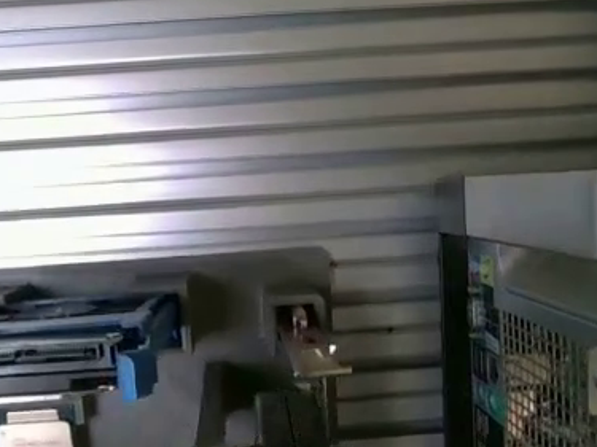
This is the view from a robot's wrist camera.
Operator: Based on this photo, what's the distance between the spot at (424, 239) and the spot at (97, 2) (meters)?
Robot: ~0.230 meters
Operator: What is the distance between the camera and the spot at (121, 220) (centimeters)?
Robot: ~35.2 centimeters
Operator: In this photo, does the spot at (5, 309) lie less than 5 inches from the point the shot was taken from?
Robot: No
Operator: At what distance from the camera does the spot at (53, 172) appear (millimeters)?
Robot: ~346 millimeters
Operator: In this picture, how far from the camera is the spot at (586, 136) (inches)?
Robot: ~14.9 inches
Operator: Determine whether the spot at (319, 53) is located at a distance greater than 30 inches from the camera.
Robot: No
